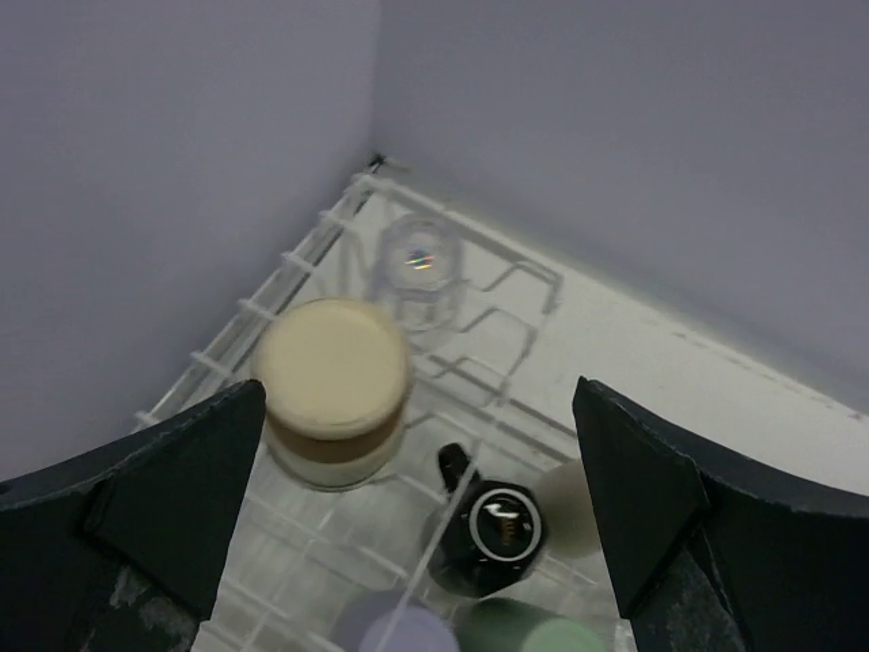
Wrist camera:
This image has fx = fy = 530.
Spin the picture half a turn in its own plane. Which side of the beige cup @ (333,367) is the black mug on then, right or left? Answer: left
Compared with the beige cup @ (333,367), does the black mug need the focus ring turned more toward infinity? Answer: yes
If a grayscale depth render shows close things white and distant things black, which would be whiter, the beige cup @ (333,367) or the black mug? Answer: the beige cup
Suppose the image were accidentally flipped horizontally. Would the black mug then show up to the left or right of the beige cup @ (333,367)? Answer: left
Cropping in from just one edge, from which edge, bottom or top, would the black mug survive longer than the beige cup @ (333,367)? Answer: top
